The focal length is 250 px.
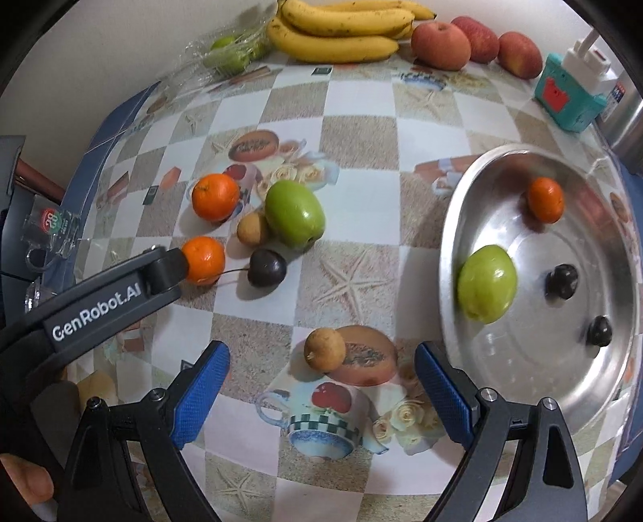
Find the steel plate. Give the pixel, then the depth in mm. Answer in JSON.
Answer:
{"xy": [474, 189], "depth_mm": 130}

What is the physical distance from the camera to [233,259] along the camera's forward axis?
0.591ft

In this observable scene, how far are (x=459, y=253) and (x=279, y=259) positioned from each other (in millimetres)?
114

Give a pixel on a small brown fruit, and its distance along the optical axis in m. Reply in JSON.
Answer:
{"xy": [324, 348], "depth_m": 0.132}

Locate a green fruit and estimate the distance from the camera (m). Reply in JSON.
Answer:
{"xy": [487, 278], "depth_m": 0.113}

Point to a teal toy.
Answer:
(569, 94)

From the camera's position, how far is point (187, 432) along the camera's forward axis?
0.062 meters

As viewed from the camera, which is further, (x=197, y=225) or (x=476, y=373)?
(x=197, y=225)

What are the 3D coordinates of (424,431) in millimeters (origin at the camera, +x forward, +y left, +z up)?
(129, -69, -103)

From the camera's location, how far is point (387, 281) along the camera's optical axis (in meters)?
0.156

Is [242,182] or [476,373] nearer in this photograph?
[476,373]

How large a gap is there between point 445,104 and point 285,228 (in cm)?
20.0

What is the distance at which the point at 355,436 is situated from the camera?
137mm

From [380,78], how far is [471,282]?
0.223m

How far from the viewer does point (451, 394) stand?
72 millimetres

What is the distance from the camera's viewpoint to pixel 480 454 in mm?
42

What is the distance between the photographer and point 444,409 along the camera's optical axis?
0.075m

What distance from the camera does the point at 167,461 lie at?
40 mm

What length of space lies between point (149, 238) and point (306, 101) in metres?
0.208

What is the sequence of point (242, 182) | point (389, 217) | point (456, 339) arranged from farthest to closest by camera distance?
1. point (242, 182)
2. point (389, 217)
3. point (456, 339)

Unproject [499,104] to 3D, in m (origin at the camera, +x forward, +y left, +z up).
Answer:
(0.163, -0.194, 0.187)
